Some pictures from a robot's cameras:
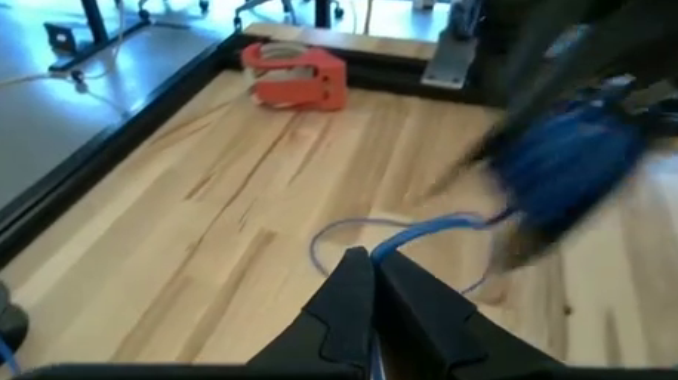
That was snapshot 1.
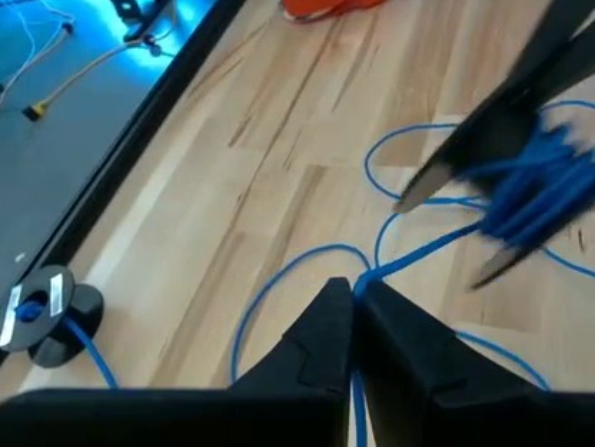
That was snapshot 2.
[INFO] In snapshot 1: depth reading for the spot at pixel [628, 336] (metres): 0.34
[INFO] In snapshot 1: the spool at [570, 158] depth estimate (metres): 0.14
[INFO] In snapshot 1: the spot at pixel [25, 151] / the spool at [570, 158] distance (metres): 2.29
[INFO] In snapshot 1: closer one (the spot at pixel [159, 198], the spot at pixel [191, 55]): spot at pixel [159, 198]
